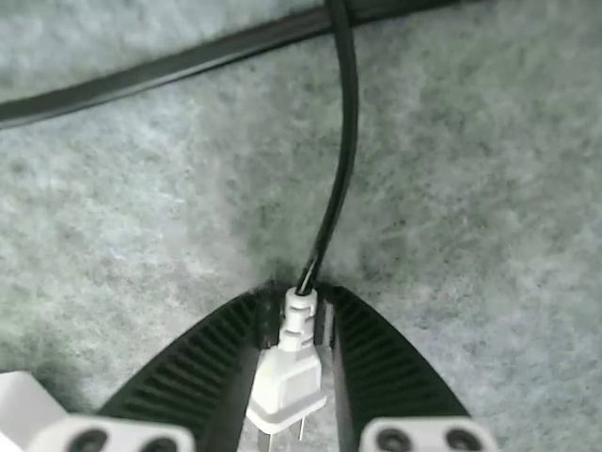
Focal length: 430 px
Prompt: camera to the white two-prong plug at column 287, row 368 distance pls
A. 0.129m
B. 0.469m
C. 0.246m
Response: A.

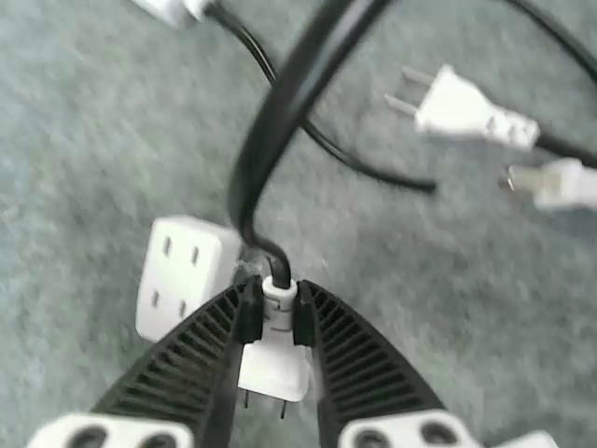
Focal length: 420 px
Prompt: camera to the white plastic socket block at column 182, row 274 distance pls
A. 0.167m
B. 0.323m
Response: A.

